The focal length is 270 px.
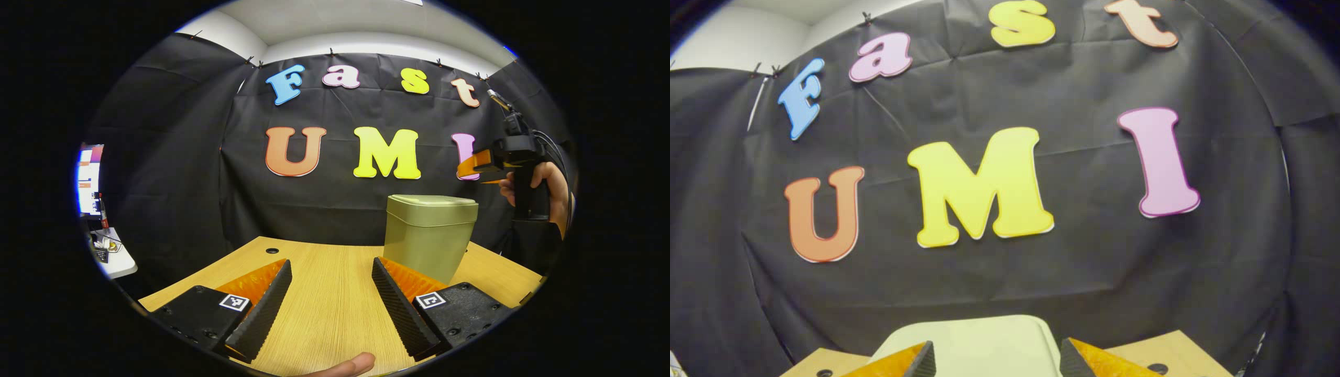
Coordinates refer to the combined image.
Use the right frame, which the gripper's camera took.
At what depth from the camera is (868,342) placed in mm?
570

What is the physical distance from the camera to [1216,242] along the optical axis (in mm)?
502

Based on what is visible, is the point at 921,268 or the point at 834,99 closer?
the point at 921,268

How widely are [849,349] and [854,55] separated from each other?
1167 millimetres

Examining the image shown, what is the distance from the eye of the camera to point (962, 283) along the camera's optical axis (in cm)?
61.5

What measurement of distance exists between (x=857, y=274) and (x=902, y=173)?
343 mm

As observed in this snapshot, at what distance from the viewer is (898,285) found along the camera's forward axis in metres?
0.61

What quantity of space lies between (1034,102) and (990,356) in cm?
63.3

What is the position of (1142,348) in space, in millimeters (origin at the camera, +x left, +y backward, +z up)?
(-372, -482, -452)

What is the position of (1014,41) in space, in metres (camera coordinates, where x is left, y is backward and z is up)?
(-0.031, -0.664, 0.510)

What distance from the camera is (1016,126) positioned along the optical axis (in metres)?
0.65

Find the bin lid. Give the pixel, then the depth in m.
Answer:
(983,374), 0.180 m

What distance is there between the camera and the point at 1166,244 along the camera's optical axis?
0.54 metres

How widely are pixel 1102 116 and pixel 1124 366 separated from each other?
24.79 inches

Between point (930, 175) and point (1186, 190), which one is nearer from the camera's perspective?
point (1186, 190)

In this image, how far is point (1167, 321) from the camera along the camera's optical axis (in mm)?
521

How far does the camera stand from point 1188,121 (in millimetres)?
534
